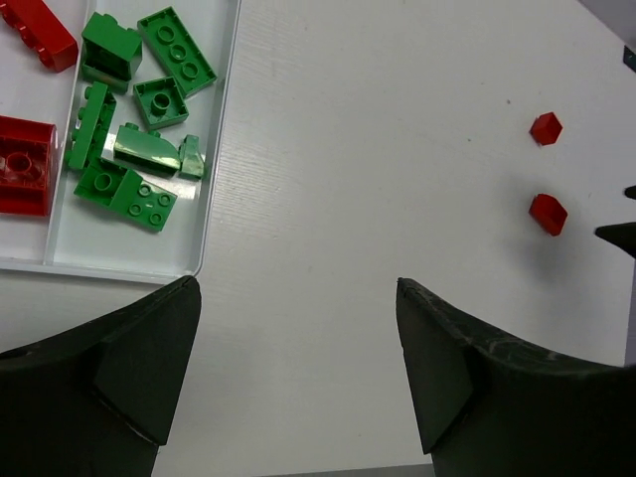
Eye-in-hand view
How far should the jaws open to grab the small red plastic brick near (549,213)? roughly 3.9 cm
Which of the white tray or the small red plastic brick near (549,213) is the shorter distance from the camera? the white tray
